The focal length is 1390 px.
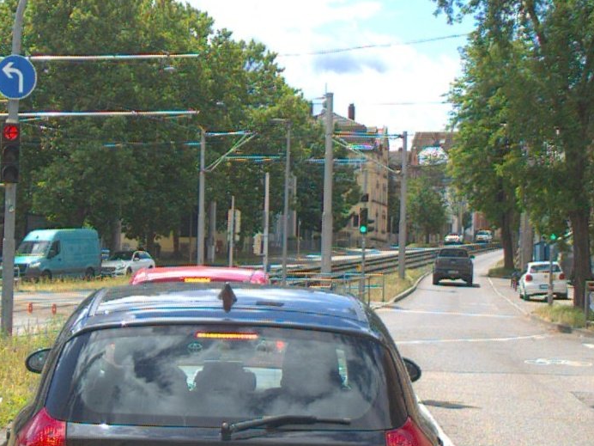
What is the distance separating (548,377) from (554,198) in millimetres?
19545

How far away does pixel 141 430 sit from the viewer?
4372 millimetres

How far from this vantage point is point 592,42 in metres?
40.4

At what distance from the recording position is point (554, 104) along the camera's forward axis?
1624 inches

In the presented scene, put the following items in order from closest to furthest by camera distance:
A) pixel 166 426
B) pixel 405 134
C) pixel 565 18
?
pixel 166 426
pixel 565 18
pixel 405 134

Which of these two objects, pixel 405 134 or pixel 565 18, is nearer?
pixel 565 18

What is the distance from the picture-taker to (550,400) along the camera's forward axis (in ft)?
54.0

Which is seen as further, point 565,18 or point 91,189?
point 91,189

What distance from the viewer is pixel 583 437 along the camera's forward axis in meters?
12.9

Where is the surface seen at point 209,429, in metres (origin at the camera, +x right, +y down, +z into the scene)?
(-0.27, 0.61, 4.30)

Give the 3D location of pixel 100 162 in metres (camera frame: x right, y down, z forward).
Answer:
(-10.01, -2.94, 70.26)

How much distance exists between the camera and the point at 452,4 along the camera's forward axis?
1608 inches

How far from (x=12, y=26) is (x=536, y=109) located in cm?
4262

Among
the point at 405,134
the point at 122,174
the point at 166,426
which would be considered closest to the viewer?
the point at 166,426

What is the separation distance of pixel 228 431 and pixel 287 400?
872 mm

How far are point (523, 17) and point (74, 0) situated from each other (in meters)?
37.4

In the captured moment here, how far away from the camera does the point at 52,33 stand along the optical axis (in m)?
73.8

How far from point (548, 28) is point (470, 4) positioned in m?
4.17

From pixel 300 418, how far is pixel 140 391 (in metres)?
0.76

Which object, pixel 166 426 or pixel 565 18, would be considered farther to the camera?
pixel 565 18

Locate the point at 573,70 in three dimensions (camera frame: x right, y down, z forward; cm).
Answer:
(733, -387, 3785)

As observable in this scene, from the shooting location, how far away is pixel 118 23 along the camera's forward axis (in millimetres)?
74797

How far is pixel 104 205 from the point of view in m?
73.9
